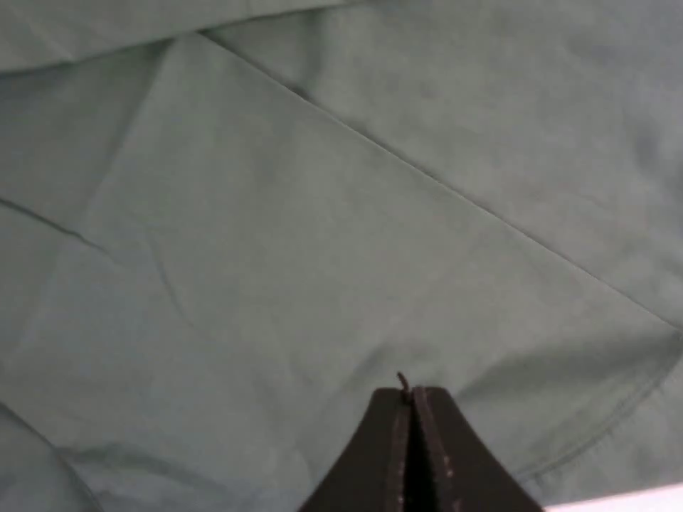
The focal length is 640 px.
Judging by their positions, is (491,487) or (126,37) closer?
(491,487)

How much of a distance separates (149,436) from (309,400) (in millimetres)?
72

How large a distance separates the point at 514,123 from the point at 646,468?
6.23 inches

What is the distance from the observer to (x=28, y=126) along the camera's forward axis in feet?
0.949

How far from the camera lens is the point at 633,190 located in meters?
0.273

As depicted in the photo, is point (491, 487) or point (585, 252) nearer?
point (491, 487)

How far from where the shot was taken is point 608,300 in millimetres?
273

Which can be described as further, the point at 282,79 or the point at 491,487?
the point at 282,79

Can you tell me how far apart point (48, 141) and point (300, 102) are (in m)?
0.109

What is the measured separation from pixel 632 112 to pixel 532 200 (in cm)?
5.7

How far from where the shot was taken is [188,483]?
28.6cm

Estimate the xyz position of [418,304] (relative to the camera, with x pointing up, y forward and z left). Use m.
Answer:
(-0.021, 0.278, -0.033)

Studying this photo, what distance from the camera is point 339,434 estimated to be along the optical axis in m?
0.280

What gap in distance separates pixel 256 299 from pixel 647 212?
0.174m

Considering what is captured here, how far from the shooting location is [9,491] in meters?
0.294

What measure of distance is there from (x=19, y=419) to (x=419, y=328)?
179mm

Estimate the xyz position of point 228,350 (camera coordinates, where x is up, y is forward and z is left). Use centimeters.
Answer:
(-4.2, 28.5, 4.9)

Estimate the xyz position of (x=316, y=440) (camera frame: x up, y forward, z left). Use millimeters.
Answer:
(-81, 282, 11)

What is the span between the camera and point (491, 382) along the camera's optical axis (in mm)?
274

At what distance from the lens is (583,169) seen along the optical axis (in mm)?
275

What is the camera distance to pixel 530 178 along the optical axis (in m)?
0.276
